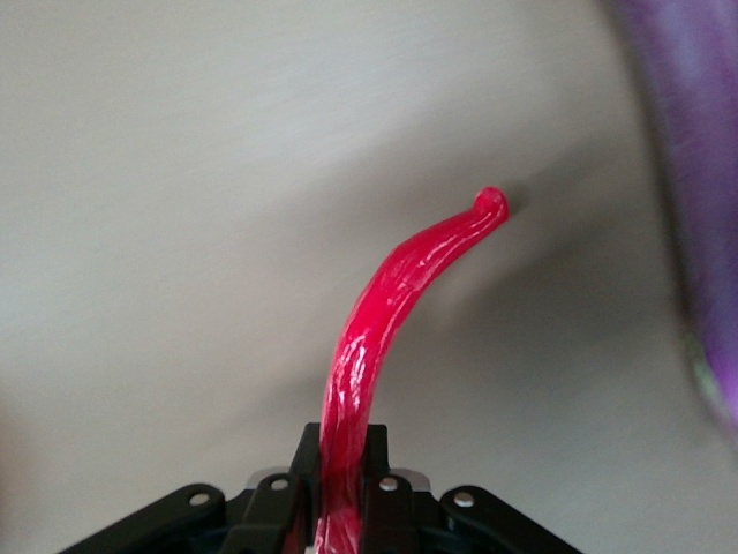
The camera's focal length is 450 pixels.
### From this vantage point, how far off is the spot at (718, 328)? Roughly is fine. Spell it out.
Sixteen centimetres

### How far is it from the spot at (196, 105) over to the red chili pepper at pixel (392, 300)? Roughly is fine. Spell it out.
Eleven centimetres

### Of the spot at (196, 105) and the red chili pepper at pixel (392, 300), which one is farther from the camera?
The spot at (196, 105)

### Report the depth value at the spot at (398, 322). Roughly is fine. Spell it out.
Fifteen centimetres

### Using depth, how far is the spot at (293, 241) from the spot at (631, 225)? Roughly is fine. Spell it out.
Thirteen centimetres

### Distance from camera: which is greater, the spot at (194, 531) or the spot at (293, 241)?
The spot at (293, 241)

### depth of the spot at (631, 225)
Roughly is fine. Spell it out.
Seventeen centimetres

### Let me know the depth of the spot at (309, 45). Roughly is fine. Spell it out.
Sixteen centimetres

